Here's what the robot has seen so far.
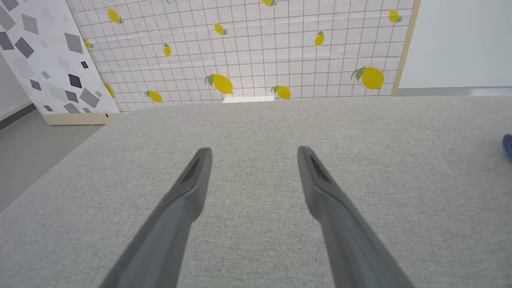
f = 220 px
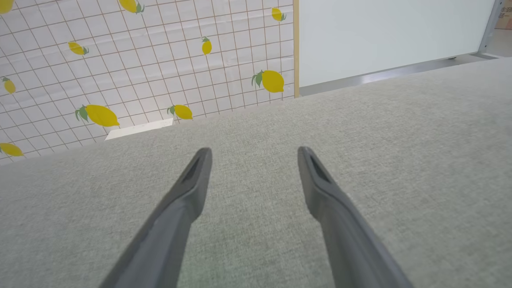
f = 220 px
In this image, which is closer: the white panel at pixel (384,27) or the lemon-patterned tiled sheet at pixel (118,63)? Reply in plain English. The lemon-patterned tiled sheet sits closer.
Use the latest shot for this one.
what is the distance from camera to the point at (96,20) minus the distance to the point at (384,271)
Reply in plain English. Around 19.0 inches deeper.
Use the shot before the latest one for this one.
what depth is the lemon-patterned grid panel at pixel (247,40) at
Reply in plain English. Estimated at 31.1 inches.
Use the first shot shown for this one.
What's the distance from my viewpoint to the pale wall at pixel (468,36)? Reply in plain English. About 32.9 inches from the camera.
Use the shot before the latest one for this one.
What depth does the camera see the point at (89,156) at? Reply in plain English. That's 12.5 inches.
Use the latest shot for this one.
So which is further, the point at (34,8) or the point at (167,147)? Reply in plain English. The point at (34,8) is more distant.
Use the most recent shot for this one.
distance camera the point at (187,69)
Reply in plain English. It's 26.5 inches away.
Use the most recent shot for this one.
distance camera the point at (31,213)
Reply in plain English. Its depth is about 5.8 inches.
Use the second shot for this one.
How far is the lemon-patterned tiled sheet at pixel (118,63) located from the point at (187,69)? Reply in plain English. Looks like 7.9 inches.
